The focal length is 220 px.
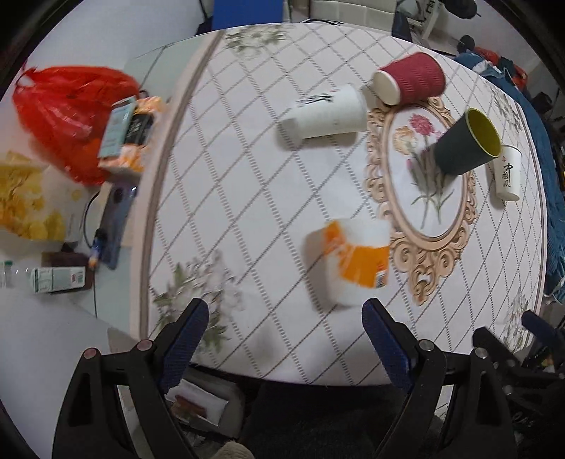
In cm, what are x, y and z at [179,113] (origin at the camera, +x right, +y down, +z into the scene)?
(-19.0, -22.8, 31.1)

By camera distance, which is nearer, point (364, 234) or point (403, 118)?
point (364, 234)

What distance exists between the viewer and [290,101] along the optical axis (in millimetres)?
293

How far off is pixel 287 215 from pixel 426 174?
223 mm

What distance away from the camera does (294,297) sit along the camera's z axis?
27.8cm

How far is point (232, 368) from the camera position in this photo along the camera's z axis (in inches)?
10.93

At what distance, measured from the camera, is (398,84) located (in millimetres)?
221

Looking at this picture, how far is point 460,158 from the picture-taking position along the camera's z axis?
0.21 m

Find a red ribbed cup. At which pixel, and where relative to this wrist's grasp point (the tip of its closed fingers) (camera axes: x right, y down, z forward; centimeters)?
(411,78), offset (19.0, -27.5, 8.1)

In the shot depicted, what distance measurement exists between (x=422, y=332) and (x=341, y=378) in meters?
0.14

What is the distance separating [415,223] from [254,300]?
0.25 m

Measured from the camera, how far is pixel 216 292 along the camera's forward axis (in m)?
0.29

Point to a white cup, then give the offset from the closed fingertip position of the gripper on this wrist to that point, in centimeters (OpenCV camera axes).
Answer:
(327, 111), offset (5.3, -19.1, 9.7)

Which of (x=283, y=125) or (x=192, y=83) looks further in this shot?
(x=192, y=83)

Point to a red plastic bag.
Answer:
(67, 117)

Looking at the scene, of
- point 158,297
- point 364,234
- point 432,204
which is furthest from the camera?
point 158,297

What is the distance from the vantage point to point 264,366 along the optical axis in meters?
0.27

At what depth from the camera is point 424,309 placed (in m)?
0.26

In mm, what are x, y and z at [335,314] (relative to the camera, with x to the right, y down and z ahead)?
(68, 99, 271)

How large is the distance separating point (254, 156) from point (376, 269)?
0.22 meters
